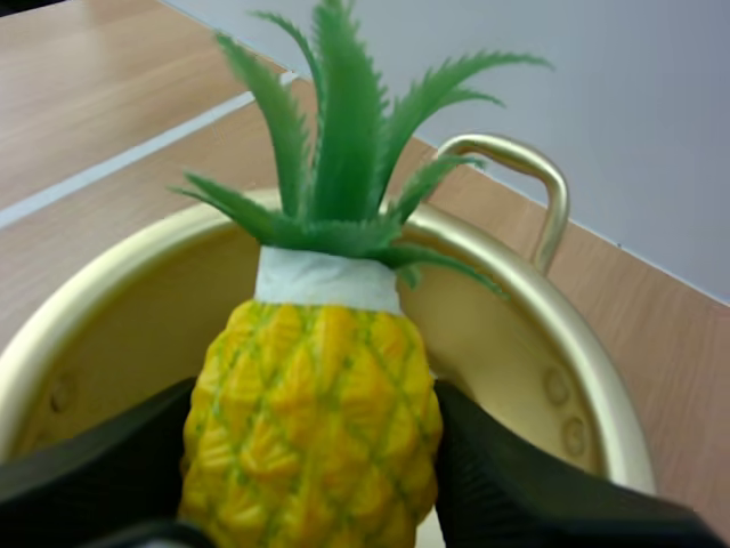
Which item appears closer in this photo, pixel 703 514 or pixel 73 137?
pixel 703 514

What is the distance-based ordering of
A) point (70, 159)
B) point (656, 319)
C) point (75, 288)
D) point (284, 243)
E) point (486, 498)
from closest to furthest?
point (486, 498) → point (284, 243) → point (75, 288) → point (656, 319) → point (70, 159)

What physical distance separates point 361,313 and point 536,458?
0.137ft

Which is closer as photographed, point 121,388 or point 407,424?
point 407,424

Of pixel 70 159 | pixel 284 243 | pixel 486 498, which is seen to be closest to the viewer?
pixel 486 498

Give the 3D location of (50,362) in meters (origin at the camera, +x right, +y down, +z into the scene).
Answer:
(-0.082, 0.022, 0.113)

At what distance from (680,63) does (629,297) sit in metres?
0.113

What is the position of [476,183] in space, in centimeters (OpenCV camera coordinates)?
(7.0, -6.1, 28.4)

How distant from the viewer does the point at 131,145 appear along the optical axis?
0.273 metres

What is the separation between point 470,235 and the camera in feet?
0.476

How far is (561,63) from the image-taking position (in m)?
0.217

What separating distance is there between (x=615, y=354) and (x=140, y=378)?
0.678 ft

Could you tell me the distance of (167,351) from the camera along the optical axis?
0.157 meters

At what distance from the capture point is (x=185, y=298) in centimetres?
15.2

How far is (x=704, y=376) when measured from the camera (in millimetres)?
209

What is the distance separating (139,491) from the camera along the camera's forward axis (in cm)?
8.7

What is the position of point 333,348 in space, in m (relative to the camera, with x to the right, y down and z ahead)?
(-0.006, 0.013, 0.084)

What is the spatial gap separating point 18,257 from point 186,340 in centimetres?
12.0

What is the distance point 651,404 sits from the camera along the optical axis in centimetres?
19.7

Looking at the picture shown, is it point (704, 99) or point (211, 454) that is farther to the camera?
point (704, 99)

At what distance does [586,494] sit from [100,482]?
0.257 ft

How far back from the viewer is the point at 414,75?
278mm
